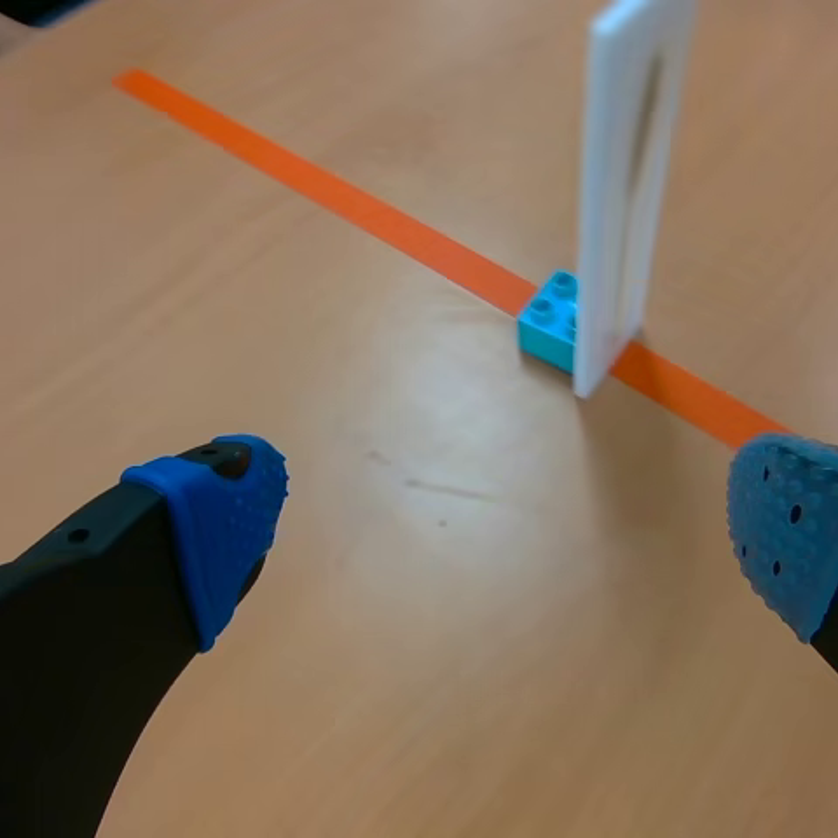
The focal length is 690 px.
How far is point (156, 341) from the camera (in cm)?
30.0
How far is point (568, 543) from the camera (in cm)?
23.9
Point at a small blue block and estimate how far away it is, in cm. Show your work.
Location: (545, 323)
Opposite edges: (544, 360), (549, 280)
Span in the image = sqrt((549 - 544)^2 + (360 - 280)^2) = 80 px
True span: about 3.3 cm
Distance from the camera = focal length * true span / span in the image = 690 * 3.3 / 80 = 28.5 cm
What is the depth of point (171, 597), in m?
0.10
